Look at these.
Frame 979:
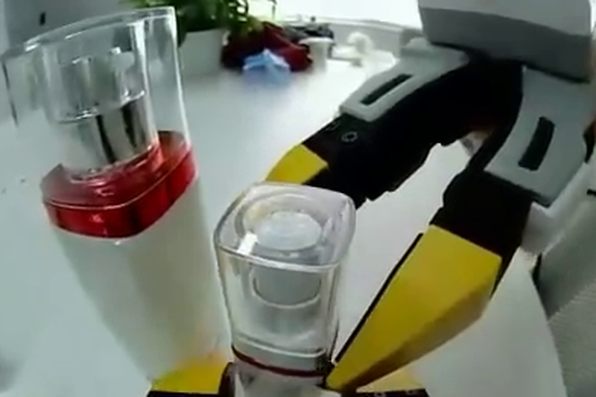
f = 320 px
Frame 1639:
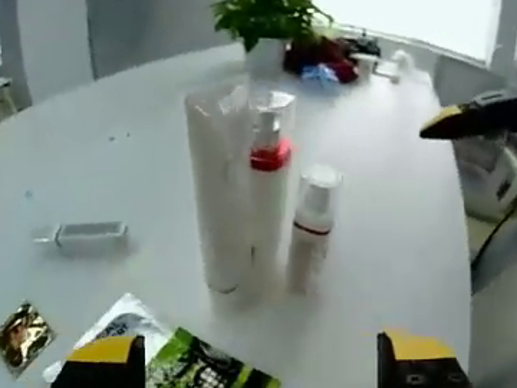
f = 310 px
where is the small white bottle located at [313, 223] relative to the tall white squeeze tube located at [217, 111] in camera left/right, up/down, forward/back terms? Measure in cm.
6.2 cm right / 6.1 cm down / 6.4 cm forward

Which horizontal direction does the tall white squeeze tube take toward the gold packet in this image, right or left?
left

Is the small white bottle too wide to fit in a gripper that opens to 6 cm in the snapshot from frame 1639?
no

